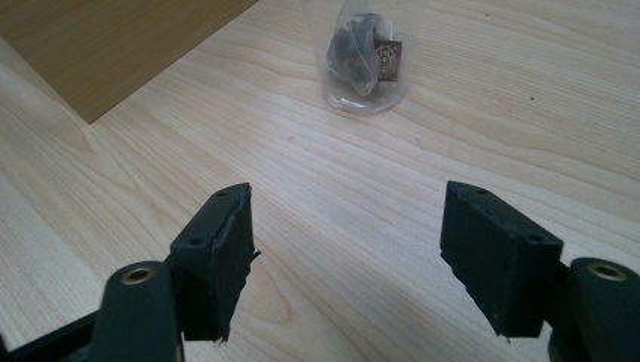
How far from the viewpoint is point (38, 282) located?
145 millimetres

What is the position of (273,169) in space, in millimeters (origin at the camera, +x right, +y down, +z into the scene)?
(-23, -6, 166)

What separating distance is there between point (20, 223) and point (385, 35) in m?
0.204

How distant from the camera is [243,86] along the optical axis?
0.204 m

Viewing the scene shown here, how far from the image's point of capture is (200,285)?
66 mm

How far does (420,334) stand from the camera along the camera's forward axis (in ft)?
0.388

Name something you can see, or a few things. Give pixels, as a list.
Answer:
- clear cup (361, 52)

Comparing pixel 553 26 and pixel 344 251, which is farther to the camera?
pixel 553 26

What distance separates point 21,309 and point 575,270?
195 mm

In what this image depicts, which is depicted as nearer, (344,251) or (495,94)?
(344,251)

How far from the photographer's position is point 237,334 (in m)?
0.124

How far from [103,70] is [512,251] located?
0.731 ft

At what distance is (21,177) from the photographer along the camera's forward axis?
7.13 inches

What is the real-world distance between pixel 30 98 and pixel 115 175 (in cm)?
11.0

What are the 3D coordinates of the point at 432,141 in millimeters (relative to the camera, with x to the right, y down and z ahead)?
(58, -21, 166)

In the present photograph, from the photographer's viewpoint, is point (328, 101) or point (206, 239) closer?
point (206, 239)

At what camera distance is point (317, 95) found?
193 millimetres

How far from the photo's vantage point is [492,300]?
0.242ft
